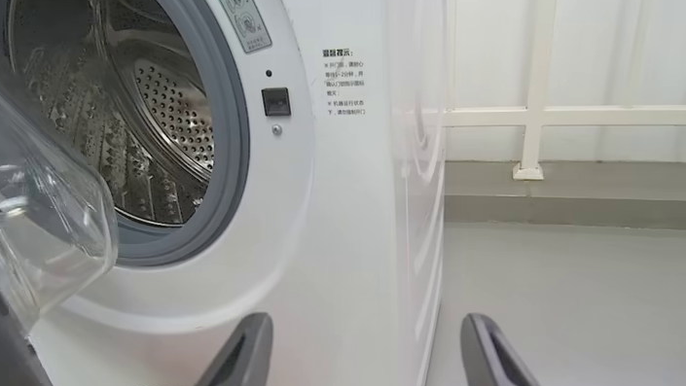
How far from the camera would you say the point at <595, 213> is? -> 101.7 centimetres
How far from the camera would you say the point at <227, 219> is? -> 43.6 centimetres
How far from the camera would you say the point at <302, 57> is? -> 33.9 centimetres
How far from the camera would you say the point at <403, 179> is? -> 38.8 centimetres
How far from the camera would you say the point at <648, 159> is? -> 114.5 centimetres
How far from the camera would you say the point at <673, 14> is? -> 99.4 centimetres
